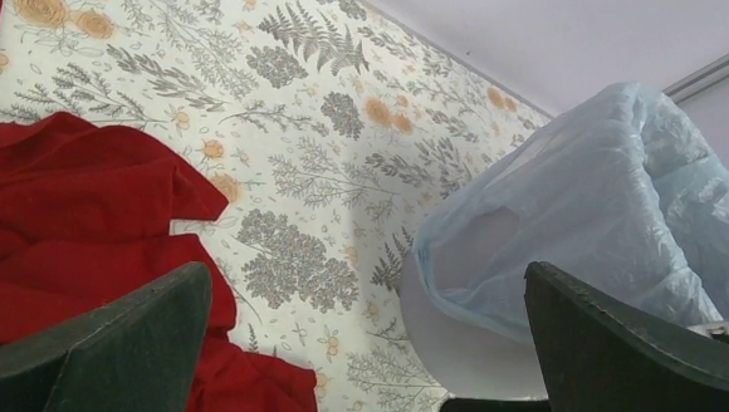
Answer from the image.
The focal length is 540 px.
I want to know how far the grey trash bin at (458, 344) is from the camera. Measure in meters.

0.477 meters

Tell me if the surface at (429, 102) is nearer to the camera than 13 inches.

no

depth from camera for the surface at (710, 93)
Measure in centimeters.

90.2 centimeters

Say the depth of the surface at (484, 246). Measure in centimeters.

43.4 centimeters

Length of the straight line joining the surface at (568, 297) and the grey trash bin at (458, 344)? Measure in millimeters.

377 millimeters

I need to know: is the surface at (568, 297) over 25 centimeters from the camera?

no

